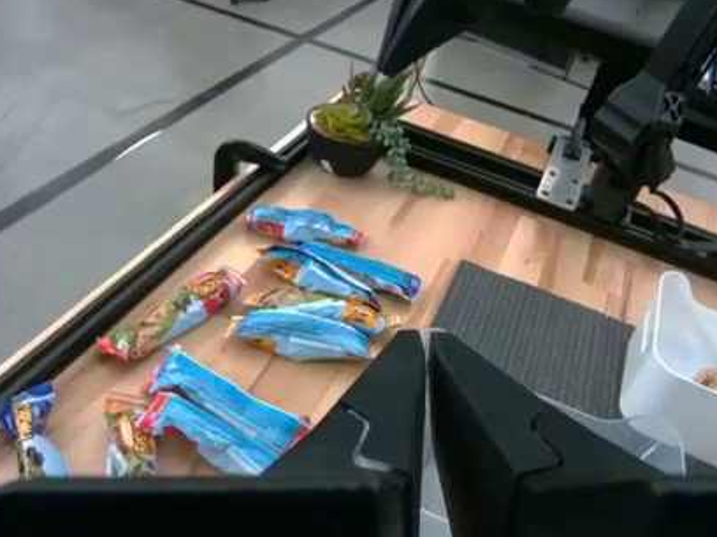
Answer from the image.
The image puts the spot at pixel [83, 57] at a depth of 2.571 m.
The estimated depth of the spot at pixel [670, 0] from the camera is 0.982 m.
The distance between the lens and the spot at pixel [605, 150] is 0.633 m.
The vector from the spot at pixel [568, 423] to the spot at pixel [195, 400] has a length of 0.385 m.
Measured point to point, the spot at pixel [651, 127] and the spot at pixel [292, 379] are 0.448 m apart.
